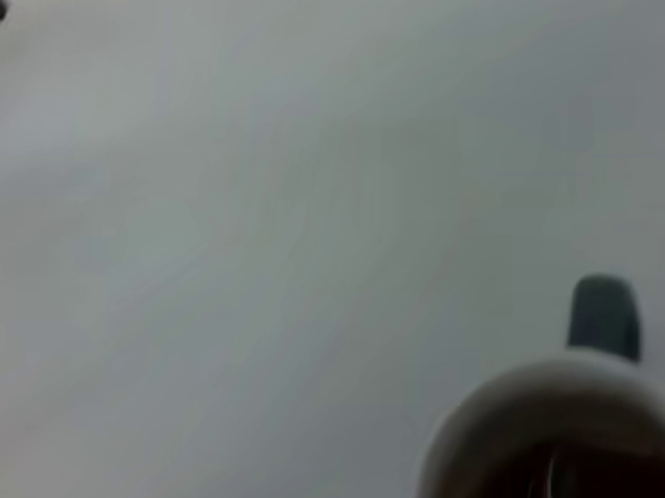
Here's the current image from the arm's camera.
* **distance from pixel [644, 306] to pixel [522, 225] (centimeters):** 5.5
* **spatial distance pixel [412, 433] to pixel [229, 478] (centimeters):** 6.7
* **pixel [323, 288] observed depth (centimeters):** 41.9
